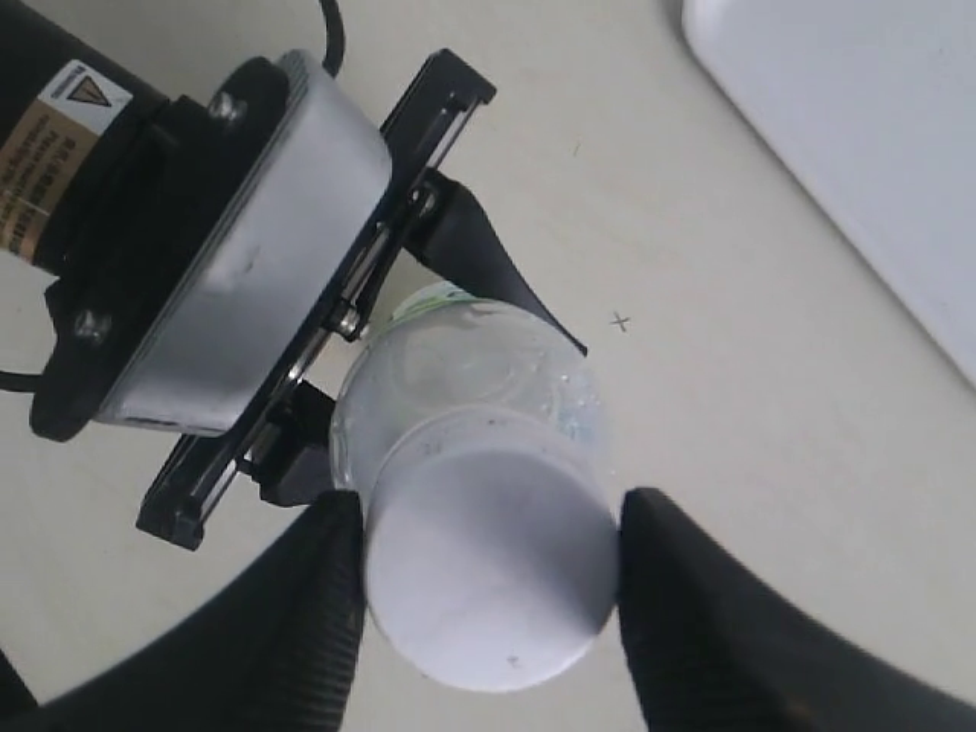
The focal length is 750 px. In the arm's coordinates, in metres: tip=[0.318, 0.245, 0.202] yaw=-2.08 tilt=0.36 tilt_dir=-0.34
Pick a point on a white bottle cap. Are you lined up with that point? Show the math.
White bottle cap: at (493, 526)
Where the gripper would land: (496, 547)
Gap right in the picture ≈ -0.001 m
Gap up in the picture ≈ 0.004 m
Picture right, in the arm's axes = (cos(yaw), sin(yaw)) = (cos(-2.08), sin(-2.08)) = (-0.487, -0.873)
Picture up, in the arm's axes = (-sin(yaw), cos(yaw)) = (0.873, -0.487)
Move = gap right × picture right + gap up × picture up = -0.001 × (-0.487, -0.873) + 0.004 × (0.873, -0.487) = (0.004, -0.001) m
New position = tip + move = (0.318, 0.245) + (0.004, -0.001) = (0.322, 0.244) m
Distance to move = √(0.004² + (-0.001)²) = 0.004 m
Lined up (within 0.02 m)? 0.004 < 0.02, so yes
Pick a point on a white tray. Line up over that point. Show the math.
White tray: at (856, 87)
Where the gripper would land: (496, 547)
Gap right in the picture ≈ 0.155 m
Gap up in the picture ≈ 0.151 m
Picture right, in the arm's axes = (cos(yaw), sin(yaw)) = (cos(-2.08), sin(-2.08)) = (-0.487, -0.873)
Picture up, in the arm's axes = (-sin(yaw), cos(yaw)) = (0.873, -0.487)
Move = gap right × picture right + gap up × picture up = 0.155 × (-0.487, -0.873) + 0.151 × (0.873, -0.487) = (0.056, -0.209) m
New position = tip + move = (0.318, 0.245) + (0.056, -0.209) = (0.374, 0.036) m
Distance to move = √(0.056² + (-0.209)²) = 0.216 m
Lined up already (within 0.02 m)? 0.216 ≥ 0.02, so no
